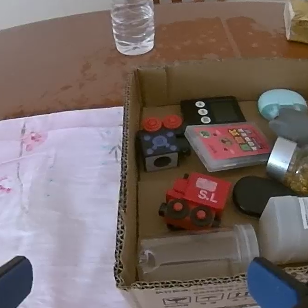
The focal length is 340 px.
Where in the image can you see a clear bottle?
[197, 254]

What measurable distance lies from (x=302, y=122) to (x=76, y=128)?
0.259 metres

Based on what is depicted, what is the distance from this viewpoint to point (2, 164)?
0.387 meters

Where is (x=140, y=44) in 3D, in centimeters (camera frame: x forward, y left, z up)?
(50.1, 1.9, 16.6)

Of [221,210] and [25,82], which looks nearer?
[221,210]

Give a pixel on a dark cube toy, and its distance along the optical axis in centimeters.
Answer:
(160, 148), 32.9 centimeters

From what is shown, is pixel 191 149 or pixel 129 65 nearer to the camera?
pixel 191 149

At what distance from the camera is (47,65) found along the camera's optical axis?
519 millimetres

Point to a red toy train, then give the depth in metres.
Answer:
(197, 199), 0.285 metres

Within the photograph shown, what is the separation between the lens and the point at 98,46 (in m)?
0.541

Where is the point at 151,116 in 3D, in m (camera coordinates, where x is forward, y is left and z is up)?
(0.401, 0.003, 0.044)

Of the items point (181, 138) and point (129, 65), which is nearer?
point (181, 138)

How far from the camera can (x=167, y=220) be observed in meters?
0.288

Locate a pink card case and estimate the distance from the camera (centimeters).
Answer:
[229,146], 32.6 centimeters

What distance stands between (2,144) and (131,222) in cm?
23.1

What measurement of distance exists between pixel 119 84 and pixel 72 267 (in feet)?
0.871

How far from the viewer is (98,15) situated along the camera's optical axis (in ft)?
2.005

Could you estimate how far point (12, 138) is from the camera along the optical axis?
1.350 ft

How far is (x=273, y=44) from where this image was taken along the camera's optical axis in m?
0.514

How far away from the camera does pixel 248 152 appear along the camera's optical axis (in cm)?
32.4

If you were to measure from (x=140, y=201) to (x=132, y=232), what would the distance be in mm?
63
